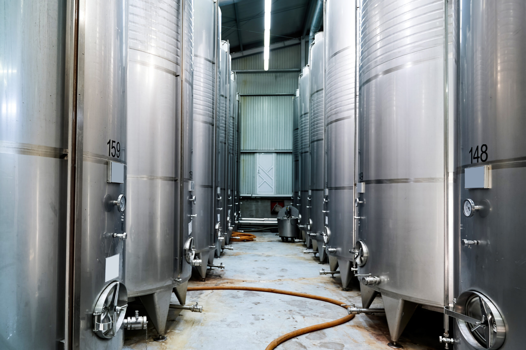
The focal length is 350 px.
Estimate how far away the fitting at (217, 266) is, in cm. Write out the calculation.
Opposite edges: (207, 265), (224, 265)
Real size ≈ 35.2 cm
Apparent size = 224 − 207 = 17 px
Depth = focal length × real size ÷ apparent size = 350 × 35.2 ÷ 17 = 724.7 cm
